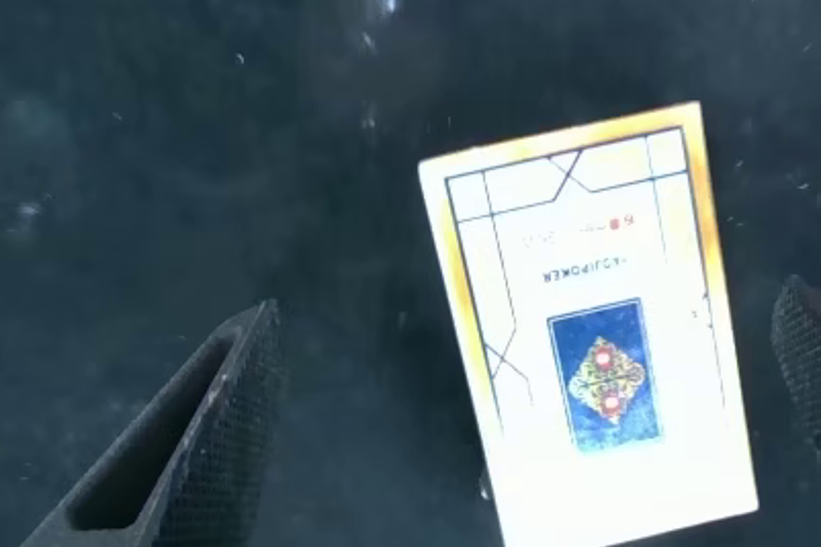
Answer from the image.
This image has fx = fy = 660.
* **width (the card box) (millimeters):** 58
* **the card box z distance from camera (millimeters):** 143
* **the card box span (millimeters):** 92
